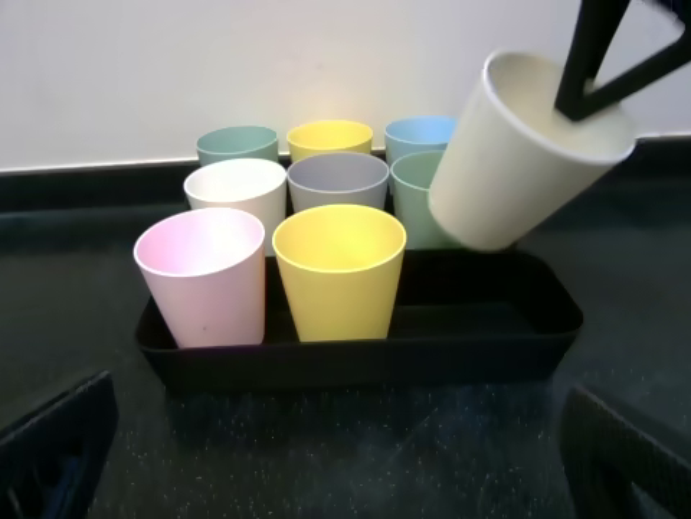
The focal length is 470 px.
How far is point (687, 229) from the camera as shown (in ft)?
1.48

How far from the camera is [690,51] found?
18.6 centimetres

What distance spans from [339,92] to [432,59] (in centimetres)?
9.5

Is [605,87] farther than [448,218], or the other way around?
[448,218]

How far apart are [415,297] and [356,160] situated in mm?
120

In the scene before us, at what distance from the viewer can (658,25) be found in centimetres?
45.1

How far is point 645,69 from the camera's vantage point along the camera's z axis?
201 millimetres

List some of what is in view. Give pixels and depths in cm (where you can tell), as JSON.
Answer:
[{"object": "yellow cup", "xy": [340, 270]}, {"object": "pink cup", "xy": [205, 274], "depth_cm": 24.4}, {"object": "black tray", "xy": [494, 342], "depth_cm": 26.9}, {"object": "white cup", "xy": [517, 156], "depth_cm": 21.0}]

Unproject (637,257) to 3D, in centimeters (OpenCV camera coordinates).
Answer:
(24.6, -0.2, 41.2)

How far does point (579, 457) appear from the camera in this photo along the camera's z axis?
0.282 ft

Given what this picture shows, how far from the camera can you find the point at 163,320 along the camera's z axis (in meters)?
0.30

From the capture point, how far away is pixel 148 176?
0.49m

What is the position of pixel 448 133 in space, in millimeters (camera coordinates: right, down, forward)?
(99, -122, 462)

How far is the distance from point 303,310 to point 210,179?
0.15 metres

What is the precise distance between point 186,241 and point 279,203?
79 mm

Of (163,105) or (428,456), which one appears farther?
(163,105)

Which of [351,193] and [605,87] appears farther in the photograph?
[351,193]

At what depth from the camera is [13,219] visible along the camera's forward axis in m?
0.50
